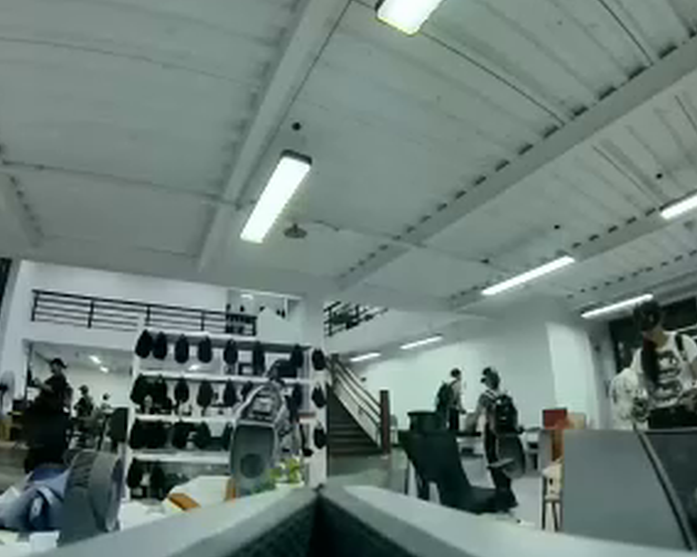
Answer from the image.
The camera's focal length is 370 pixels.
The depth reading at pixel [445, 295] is 5.45 m.
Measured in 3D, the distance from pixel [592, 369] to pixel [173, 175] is 6.68 m.
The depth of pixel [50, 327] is 4.51 m.
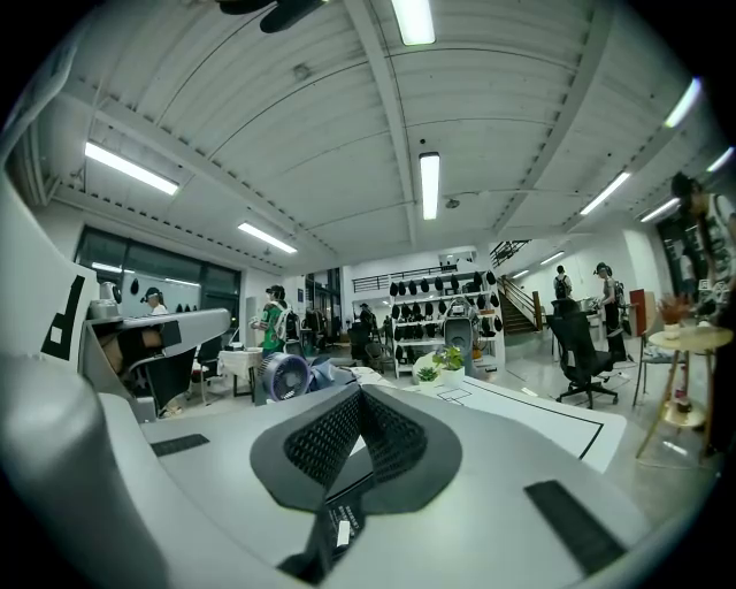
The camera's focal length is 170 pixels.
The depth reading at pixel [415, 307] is 3.01 m.
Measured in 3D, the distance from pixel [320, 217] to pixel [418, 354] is 2.92 m.
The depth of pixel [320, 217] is 2.68 m.
